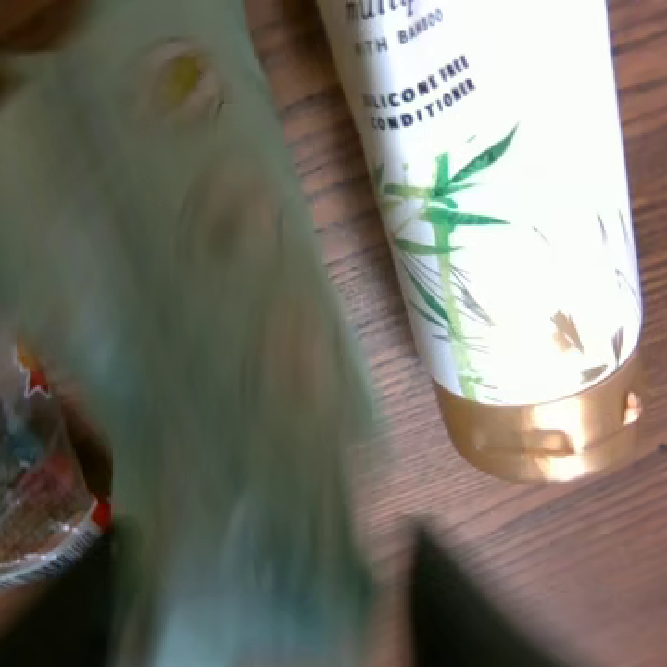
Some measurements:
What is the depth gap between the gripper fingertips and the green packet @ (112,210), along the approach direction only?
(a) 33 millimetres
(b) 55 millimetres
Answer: b
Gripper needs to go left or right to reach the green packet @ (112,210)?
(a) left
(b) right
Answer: a
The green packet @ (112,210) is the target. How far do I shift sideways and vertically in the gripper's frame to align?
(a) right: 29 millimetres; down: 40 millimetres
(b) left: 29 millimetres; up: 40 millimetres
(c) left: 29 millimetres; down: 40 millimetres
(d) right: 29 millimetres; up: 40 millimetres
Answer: b
